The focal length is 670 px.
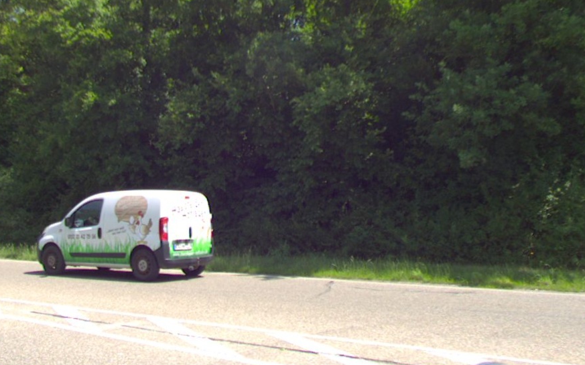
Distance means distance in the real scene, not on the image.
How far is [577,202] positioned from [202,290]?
9.07m

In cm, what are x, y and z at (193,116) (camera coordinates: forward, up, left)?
(1858, 179, 280)

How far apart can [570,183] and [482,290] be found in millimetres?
5311

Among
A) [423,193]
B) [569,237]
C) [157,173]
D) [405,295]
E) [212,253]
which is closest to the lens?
[405,295]

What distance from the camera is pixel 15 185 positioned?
80.4 feet

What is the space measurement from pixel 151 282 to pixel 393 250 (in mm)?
6715

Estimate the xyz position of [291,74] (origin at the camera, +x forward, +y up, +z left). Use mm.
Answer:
(17663, 2745, 58)

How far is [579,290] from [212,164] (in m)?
10.9

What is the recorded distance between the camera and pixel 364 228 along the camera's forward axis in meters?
17.2

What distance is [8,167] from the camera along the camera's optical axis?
2971 cm

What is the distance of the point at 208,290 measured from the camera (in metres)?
11.1

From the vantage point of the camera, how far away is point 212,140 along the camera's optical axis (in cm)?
1944

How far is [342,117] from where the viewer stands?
17769 mm

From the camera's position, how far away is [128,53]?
67.6 feet

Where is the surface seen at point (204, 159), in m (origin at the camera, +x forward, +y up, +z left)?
(19.61, 0.68, 2.61)

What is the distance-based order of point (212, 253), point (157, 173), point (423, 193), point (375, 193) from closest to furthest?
point (212, 253) < point (423, 193) < point (375, 193) < point (157, 173)

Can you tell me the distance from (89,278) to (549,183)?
1018cm

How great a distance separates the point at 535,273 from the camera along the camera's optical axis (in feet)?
44.8

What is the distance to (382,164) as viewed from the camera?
18216mm

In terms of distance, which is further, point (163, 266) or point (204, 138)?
point (204, 138)

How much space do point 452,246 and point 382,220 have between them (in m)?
1.99

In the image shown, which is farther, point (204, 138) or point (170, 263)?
point (204, 138)

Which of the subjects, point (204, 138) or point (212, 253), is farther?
point (204, 138)
